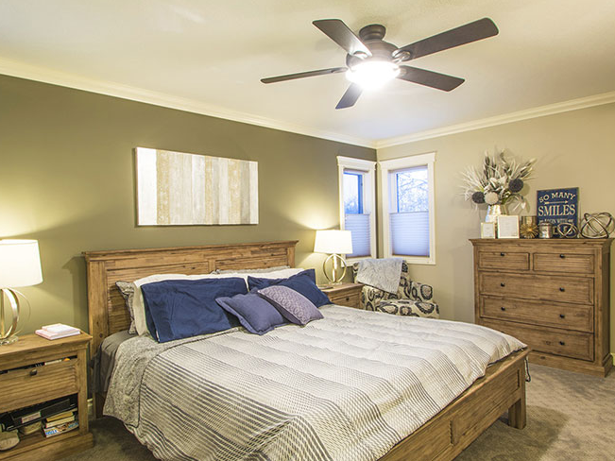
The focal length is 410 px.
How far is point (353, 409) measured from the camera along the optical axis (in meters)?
1.68

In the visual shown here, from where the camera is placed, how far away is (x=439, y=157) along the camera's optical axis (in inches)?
203

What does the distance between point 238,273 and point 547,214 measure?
10.6ft

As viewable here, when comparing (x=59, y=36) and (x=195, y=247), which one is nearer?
(x=59, y=36)

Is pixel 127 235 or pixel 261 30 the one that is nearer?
pixel 261 30

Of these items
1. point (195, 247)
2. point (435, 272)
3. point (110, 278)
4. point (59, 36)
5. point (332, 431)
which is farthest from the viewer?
point (435, 272)

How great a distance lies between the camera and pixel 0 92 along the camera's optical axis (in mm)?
2697

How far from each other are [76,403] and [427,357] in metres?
2.24

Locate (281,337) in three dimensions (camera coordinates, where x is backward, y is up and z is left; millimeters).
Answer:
(-2663, -718, 174)

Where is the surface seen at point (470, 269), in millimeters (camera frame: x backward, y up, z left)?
(-4913, -476, -1929)

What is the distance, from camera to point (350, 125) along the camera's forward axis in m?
4.77

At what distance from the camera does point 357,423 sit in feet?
5.41

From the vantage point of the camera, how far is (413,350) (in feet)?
7.62

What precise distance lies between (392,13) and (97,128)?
7.57 ft

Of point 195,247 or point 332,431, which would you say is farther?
point 195,247

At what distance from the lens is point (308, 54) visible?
110 inches

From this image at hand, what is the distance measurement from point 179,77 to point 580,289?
12.8 feet

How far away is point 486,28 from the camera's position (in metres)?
1.95

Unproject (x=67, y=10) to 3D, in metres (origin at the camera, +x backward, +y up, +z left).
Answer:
(-2.15, 1.17, 1.29)

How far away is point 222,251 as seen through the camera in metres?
3.81

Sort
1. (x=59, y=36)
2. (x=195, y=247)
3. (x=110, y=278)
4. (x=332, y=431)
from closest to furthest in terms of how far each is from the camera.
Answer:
(x=332, y=431), (x=59, y=36), (x=110, y=278), (x=195, y=247)

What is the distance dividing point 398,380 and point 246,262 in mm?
2367

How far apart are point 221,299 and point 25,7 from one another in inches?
81.5
